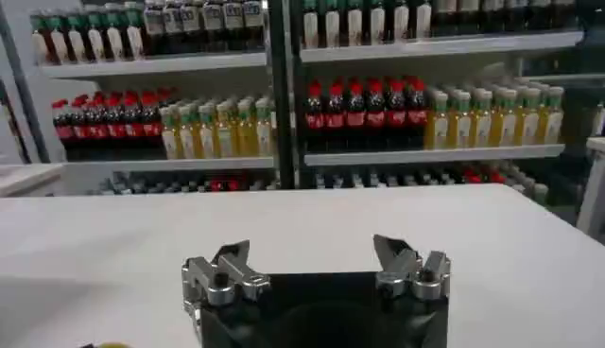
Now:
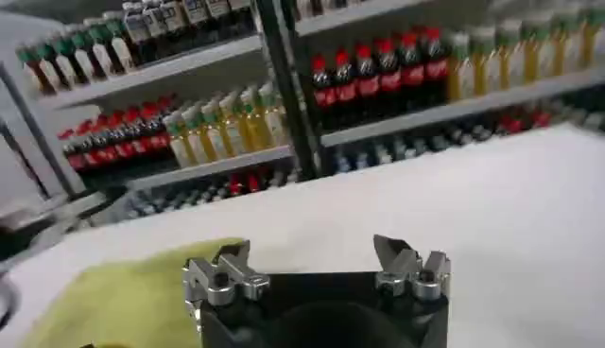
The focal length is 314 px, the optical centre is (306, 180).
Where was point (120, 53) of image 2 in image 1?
[133, 41]
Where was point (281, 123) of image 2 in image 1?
[270, 136]
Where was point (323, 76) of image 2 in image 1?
[317, 101]
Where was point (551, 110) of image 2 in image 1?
[508, 173]
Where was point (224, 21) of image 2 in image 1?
[237, 34]
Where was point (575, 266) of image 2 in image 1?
[474, 286]
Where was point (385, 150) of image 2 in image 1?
[360, 180]
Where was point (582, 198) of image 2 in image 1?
[497, 240]
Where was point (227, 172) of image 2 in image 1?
[208, 172]
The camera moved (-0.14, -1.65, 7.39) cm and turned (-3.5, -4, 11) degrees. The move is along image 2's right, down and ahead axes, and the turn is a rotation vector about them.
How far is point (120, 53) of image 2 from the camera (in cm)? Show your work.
Match in image 1: (133, 41)
Lens distortion: small
Without the rotation = (133, 41) rotated by (3.5, 4, -11) degrees = (132, 57)
Parallax in x = 132 - 120 = 12 px
Pixels from centre = 132 - 306 = -174 px
Depth = (focal length × move right - pixels from centre × move ahead) / parallax = (314 × (-0.14) - (-174) × 7.39) / 12 = (-43.96 - (-1285.86)) / 12 = 1241.9 / 12 = 103.5 cm
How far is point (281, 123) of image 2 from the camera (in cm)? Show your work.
Match in image 1: (270, 136)
Lens distortion: small
Without the rotation = (270, 136) rotated by (3.5, 4, -11) degrees = (282, 122)
Parallax in x = 282 - 281 = 1 px, too small to triangulate
Depth by eye ≈ 106.7 cm
